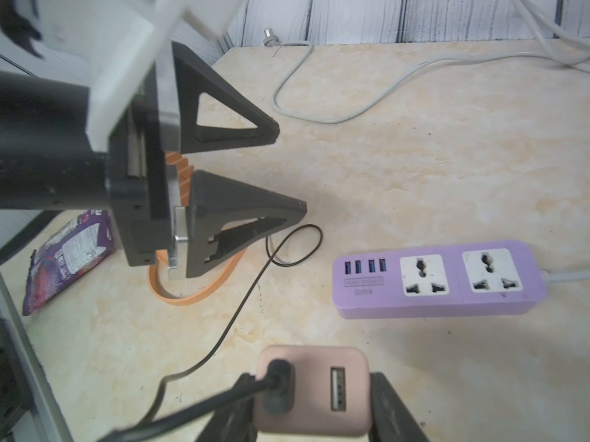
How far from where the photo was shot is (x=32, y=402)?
11.39 inches

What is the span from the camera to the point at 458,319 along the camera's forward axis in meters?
0.189

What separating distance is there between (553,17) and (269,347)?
20.63 inches

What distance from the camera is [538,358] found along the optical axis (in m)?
0.160

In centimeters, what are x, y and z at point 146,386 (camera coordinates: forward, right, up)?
(25.4, -14.8, -15.6)

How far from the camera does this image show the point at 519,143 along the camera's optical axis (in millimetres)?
252

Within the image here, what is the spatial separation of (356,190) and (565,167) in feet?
0.653

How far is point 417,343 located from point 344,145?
0.240m

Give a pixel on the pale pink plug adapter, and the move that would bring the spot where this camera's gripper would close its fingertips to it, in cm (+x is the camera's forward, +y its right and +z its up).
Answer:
[305, 357], offset (-0.8, -0.3, 1.0)

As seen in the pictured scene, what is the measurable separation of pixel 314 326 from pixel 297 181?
17.6 cm

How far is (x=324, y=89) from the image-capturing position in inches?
16.78

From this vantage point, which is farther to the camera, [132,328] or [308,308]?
[132,328]

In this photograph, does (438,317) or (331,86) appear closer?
(438,317)

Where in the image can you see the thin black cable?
[245,302]

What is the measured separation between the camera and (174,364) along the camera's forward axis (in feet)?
0.840

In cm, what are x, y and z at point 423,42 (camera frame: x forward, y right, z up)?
(40.5, 21.2, 27.3)

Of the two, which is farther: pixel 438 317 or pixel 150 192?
pixel 438 317

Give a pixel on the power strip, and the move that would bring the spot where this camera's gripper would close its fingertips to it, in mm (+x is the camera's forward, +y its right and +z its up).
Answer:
(436, 279), offset (88, 101, 12)

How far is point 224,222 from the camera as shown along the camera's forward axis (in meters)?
0.116

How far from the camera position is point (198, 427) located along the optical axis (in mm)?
217
